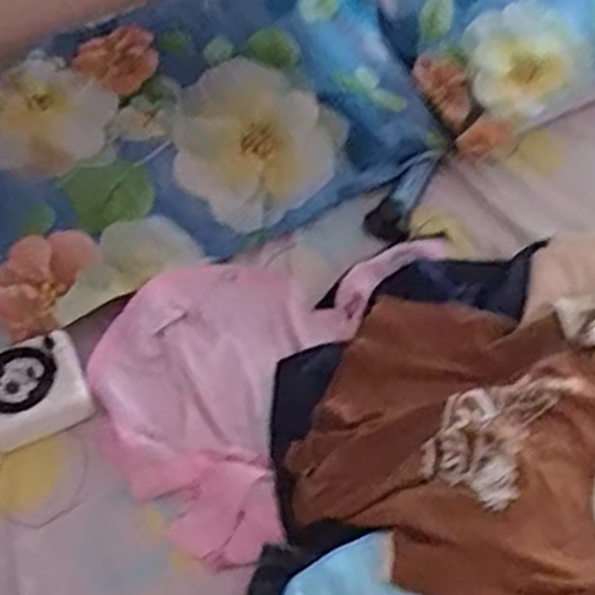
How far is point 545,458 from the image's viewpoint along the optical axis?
0.823 meters

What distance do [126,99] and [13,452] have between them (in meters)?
0.452

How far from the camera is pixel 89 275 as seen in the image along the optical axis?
3.599 feet

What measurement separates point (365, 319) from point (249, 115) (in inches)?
12.34

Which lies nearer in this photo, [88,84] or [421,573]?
[421,573]

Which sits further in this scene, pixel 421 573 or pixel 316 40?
pixel 316 40

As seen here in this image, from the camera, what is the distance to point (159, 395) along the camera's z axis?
3.646ft

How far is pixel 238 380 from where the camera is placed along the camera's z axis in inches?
40.09

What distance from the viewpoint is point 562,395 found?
0.876 metres

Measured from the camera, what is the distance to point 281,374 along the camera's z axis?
41.34 inches

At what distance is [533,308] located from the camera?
1025 mm

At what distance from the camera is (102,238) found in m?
1.102

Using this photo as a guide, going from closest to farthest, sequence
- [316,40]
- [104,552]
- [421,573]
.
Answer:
[421,573]
[104,552]
[316,40]

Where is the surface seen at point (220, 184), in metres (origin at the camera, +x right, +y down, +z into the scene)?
(-0.097, -0.146, 1.149)

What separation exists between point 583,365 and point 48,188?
2.179ft

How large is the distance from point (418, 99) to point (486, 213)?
0.195 m

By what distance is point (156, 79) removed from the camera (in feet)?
3.831

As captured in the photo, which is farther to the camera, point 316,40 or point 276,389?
point 316,40

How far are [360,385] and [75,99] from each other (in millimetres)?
518

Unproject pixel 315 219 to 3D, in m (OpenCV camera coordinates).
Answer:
(0.026, -0.106, 1.202)

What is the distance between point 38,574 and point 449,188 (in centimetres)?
68.1

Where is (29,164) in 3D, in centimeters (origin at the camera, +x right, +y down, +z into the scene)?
(-32.2, -16.2, 110.6)

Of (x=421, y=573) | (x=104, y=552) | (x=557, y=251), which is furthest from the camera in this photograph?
(x=557, y=251)
